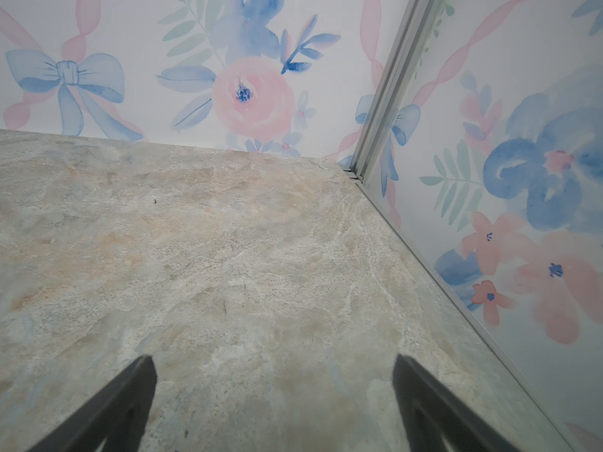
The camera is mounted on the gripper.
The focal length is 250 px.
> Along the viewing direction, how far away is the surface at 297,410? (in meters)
I'd say 0.167 meters.
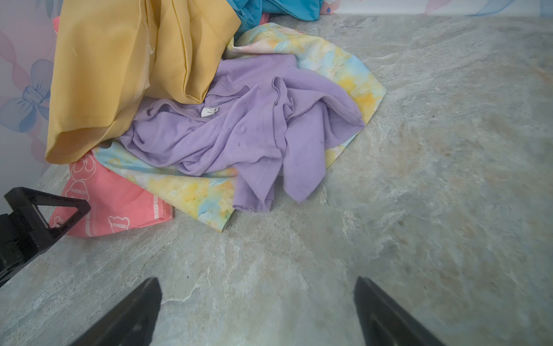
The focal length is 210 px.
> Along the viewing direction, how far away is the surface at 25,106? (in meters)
I'd say 0.357 meters.
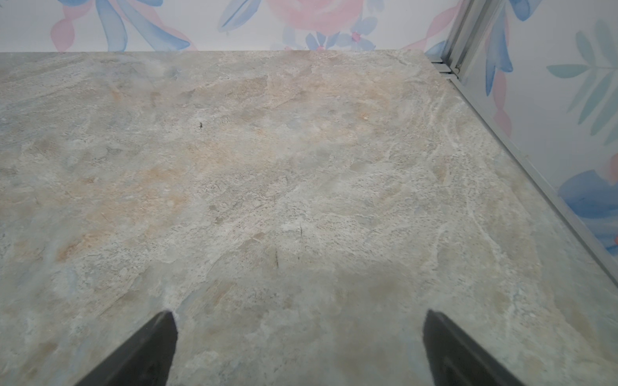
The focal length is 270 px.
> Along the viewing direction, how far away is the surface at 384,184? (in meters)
I'd say 0.237 meters.
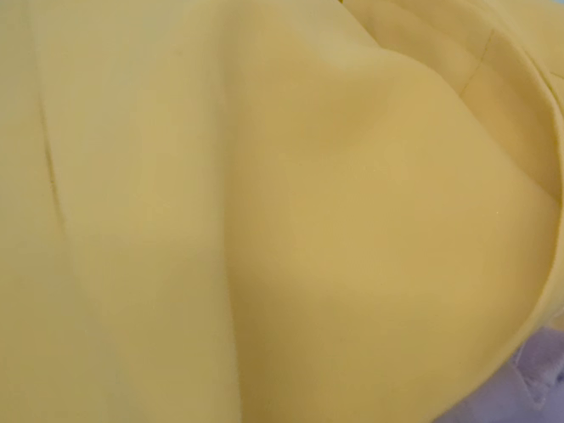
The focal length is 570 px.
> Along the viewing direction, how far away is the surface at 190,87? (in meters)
I'd say 0.144 meters.
